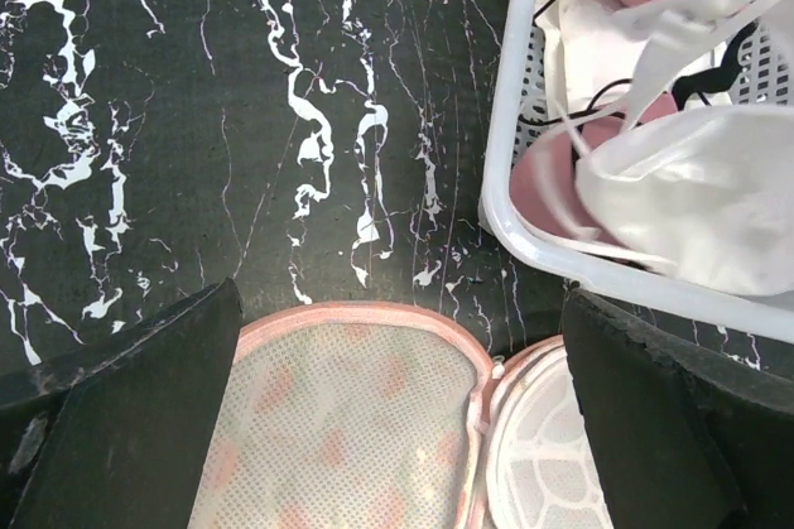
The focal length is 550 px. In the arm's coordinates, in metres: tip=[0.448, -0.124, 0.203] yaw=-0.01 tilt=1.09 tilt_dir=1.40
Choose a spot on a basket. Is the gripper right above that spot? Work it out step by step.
Basket: pixel (510, 112)
Going straight down, the gripper lands at: (325, 317)
Gap right in the image ~ 0.081 m
Gap up in the image ~ 0.099 m
Image right, in the arm's axes = (cos(yaw), sin(yaw)) = (cos(-0.01), sin(-0.01)) = (1.000, -0.010)
Image up, in the arm's axes = (-sin(yaw), cos(yaw)) = (0.010, 1.000)
Move = gap right * image right + gap up * image up = 0.081 * (1.000, -0.010) + 0.099 * (0.010, 1.000) = (0.082, 0.098) m
New position = tip + move = (0.448, -0.124) + (0.082, 0.098) = (0.530, -0.026) m
Length of the move = sqrt(0.082**2 + 0.098**2) = 0.128 m
Lined up (within 0.02 m)? 0.128 >= 0.02, so no
